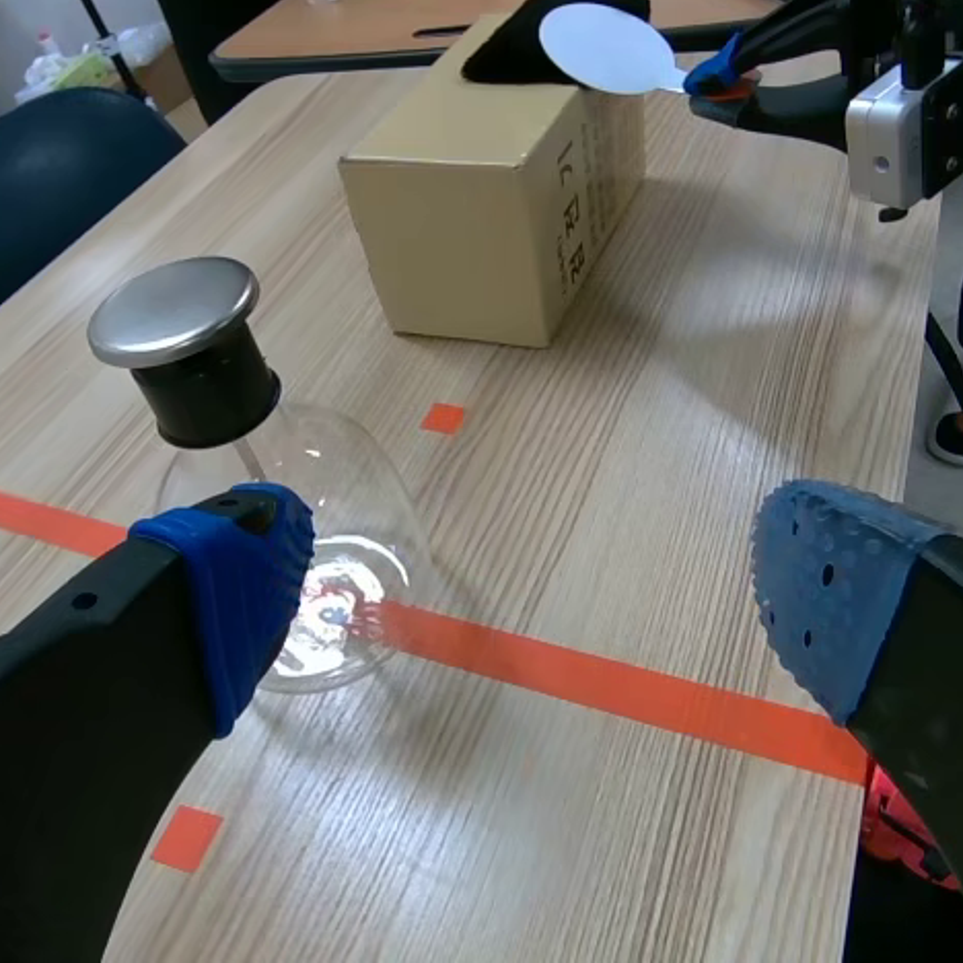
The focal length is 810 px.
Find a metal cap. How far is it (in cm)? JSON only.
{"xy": [163, 315], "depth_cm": 22.4}
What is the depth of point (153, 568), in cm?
9.4
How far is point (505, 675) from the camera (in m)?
0.299
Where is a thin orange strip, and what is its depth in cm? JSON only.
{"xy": [747, 725], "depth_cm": 26.7}
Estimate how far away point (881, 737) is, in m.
0.100
